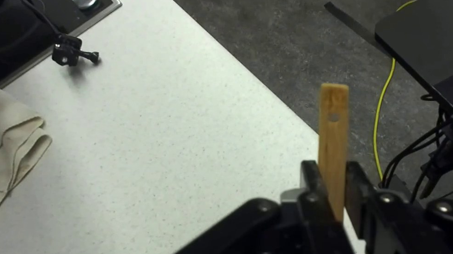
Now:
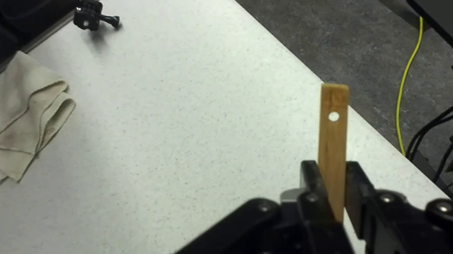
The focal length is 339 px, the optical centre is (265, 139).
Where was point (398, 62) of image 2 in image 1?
[373, 90]
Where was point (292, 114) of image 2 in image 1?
[269, 148]
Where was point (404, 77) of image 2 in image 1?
[379, 104]
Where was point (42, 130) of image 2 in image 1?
[16, 167]
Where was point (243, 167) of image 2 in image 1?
[221, 202]
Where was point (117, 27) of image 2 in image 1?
[96, 63]
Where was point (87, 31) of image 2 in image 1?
[66, 66]
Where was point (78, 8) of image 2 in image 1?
[57, 45]
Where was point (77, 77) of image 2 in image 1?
[54, 113]
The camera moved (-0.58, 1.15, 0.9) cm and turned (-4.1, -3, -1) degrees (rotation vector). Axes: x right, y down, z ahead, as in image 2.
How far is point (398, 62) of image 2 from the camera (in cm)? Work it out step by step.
Same point in image 1: (373, 90)
Lens distortion: small
With the camera's turn undone = (373, 90) rotated by (4.1, 3, 1) degrees = (396, 66)
Parallax in y = 66 − 62 = 4 px, too small to triangulate
Depth by eye ≈ 142.8 cm
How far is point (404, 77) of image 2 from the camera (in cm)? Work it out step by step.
Same point in image 1: (379, 104)
Lens distortion: small
With the camera's turn undone = (379, 104) rotated by (4.1, 3, 1) degrees = (401, 81)
Parallax in y = 81 − 77 = 4 px, too small to triangulate
Depth by eye ≈ 138.0 cm
